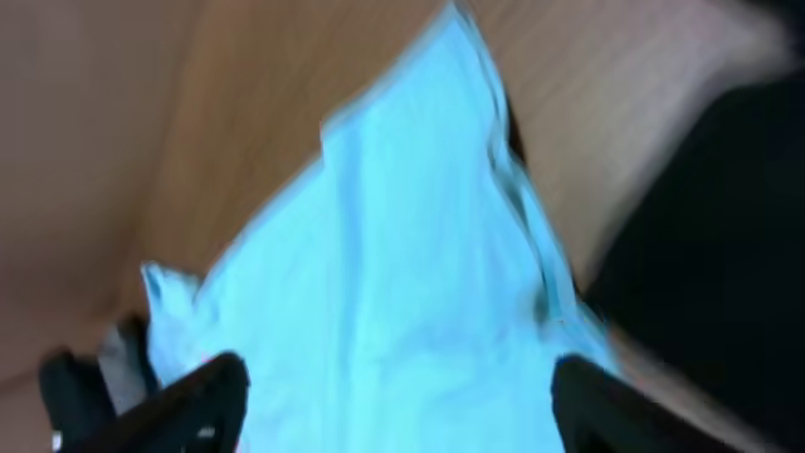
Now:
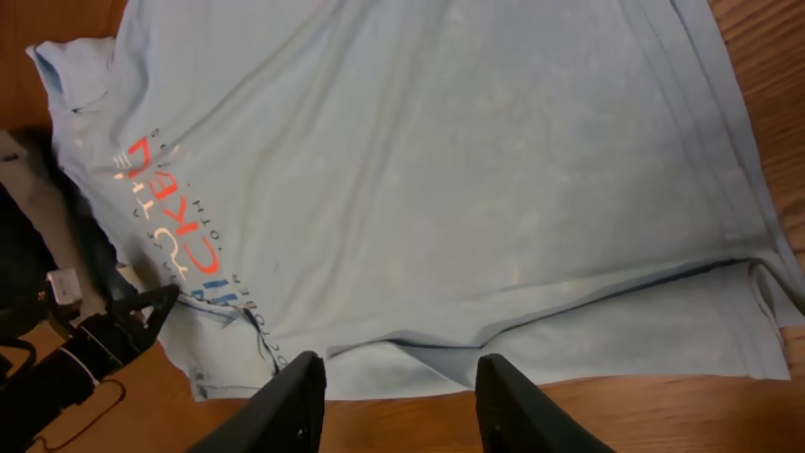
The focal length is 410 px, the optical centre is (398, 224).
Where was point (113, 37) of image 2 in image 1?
[199, 280]
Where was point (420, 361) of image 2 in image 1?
out of view
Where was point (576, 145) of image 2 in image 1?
out of view
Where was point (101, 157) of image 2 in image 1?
[178, 357]
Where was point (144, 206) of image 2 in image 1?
hidden
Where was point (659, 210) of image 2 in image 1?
out of view
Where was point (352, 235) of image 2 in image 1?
out of view
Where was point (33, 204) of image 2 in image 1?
[120, 391]
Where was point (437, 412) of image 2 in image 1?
out of view
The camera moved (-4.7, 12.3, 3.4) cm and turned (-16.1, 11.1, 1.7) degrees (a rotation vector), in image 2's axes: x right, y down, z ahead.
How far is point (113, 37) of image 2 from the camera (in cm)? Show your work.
Match in image 1: (199, 280)
Lens distortion: small
Corrected for the turn = (199, 280) rotated by (16.1, -11.1, -1.7) degrees = (89, 171)
Shift in y = 171 - 37 = 134 px
Pixels from centre = 171 - 224 = -53 px
Depth = (focal length × move down - pixels from centre × move ahead) / shift = (410 × 12.3 - (-53) × 3.4) / 134 = (5043 - (-180.2)) / 134 = 5223.2 / 134 = 39.0 cm
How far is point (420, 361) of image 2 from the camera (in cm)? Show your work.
Match in image 1: out of view, so can't triangulate
Depth ≈ 32.6 cm
